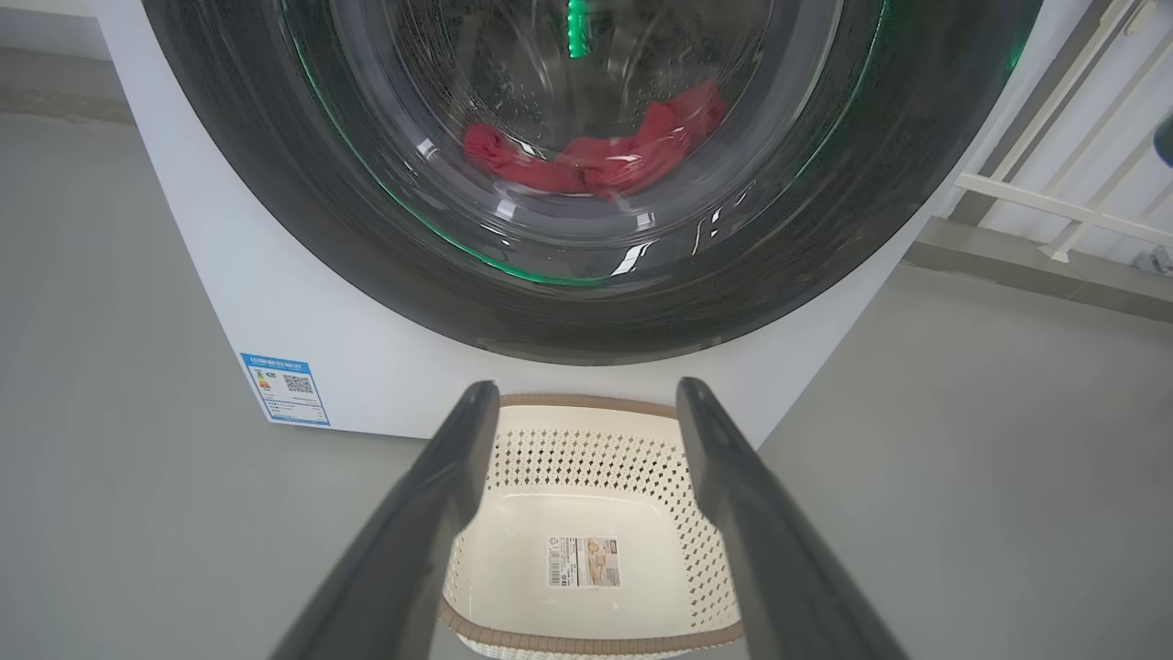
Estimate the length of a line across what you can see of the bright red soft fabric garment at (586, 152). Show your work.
True size ≈ 18.7 cm
Edge pixels: (486, 171), (714, 128)
Size in pixels = √((714 - 486)² + (171 - 128)²) = 232 px
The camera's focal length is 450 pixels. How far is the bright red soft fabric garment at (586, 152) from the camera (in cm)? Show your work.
Distance = focal length × true size / size in pixels = 450 × 18.7 / 232 = 36.3 cm
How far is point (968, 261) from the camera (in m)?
1.05
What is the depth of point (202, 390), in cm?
53.8
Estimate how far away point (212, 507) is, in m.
0.44
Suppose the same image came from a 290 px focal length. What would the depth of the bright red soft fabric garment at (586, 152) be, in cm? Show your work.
Distance = focal length × true size / size in pixels = 290 × 18.7 / 232 = 23.4 cm
